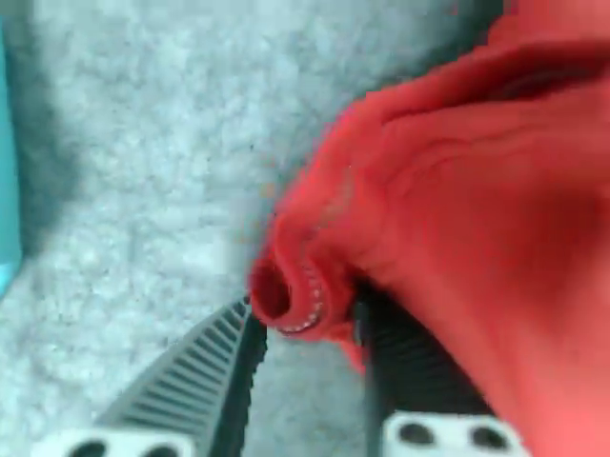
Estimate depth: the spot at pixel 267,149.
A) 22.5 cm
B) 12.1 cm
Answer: B
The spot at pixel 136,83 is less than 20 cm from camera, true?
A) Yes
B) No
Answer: A
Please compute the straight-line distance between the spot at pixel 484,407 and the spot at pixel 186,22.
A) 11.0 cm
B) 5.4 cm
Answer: A
